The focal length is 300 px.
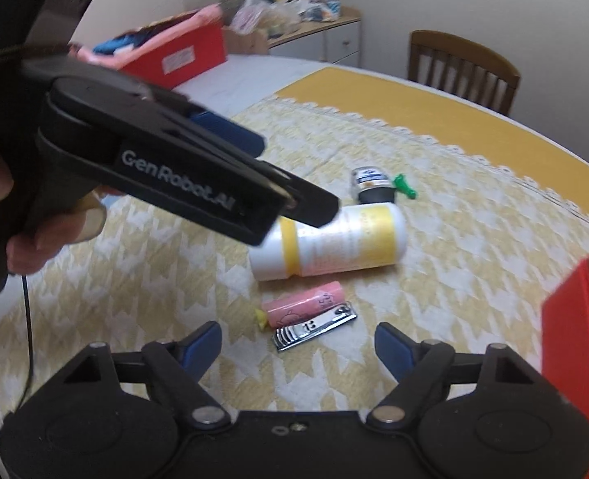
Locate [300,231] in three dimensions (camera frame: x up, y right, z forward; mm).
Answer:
(5, 4, 195)

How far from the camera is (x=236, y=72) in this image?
1.828ft

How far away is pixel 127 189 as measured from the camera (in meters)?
0.077

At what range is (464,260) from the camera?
0.733 ft

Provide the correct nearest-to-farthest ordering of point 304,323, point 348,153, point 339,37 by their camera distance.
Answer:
point 304,323, point 348,153, point 339,37

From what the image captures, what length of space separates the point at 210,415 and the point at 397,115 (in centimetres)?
42.0

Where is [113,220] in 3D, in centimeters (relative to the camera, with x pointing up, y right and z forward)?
(2.2, -19.1, 28.3)

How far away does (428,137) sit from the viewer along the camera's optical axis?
345 mm

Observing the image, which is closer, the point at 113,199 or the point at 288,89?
the point at 113,199

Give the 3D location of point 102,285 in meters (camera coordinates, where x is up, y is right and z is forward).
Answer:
(-0.038, -0.169, 0.228)

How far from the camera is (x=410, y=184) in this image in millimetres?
287

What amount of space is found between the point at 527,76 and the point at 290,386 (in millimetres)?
1196

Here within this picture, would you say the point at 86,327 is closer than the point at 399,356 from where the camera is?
No

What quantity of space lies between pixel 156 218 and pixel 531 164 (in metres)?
0.459

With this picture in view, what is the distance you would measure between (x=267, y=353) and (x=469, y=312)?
14.7 centimetres

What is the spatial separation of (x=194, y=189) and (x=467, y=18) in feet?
3.814

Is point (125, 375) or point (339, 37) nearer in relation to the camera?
point (125, 375)

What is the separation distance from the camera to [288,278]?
0.224 m

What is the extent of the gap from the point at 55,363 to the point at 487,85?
1.201m

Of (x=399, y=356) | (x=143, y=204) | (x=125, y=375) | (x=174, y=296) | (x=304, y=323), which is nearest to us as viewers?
(x=125, y=375)

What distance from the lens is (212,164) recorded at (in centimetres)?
8.5

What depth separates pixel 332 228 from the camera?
7.69 inches

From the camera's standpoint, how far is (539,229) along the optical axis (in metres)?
0.239
